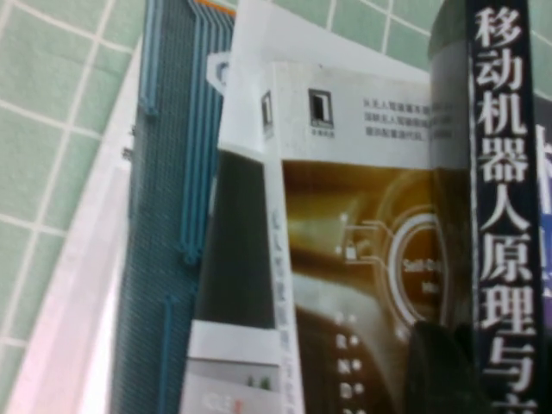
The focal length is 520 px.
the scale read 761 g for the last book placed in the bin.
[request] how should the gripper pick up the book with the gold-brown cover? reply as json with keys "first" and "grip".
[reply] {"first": "move the dark-spined book that overlaps it out of the way", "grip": "pinch it across its thickness near the spine, firmly enough that it doesn't slip or flop open"}
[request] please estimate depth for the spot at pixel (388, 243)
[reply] about 15.6 cm
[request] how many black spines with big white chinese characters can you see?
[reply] just one
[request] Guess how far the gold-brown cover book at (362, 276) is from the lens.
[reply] about 15.3 cm
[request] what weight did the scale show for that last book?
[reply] the scale showed 761 g.
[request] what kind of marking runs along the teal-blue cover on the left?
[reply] it has long thin lines running along it, a bit like circuit traces.
